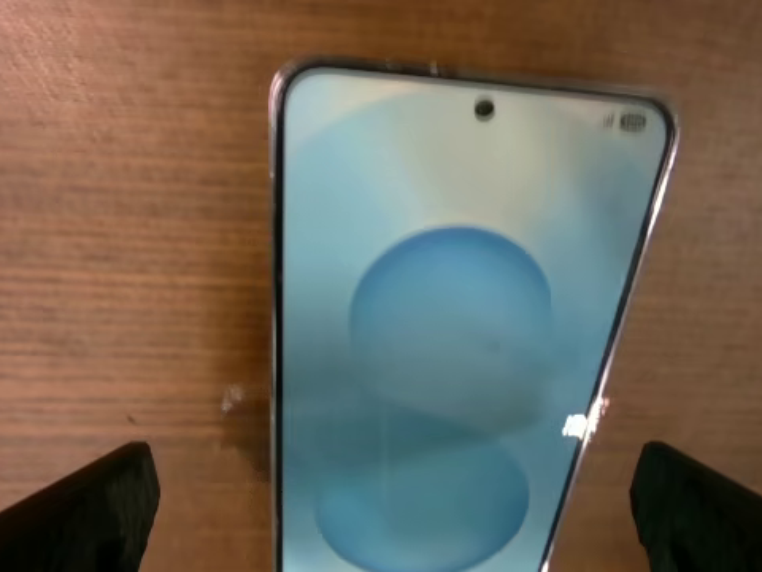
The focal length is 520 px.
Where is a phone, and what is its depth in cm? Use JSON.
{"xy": [470, 183], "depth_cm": 9.7}
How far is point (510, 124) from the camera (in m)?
0.094
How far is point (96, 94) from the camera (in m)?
0.090
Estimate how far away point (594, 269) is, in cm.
10.7
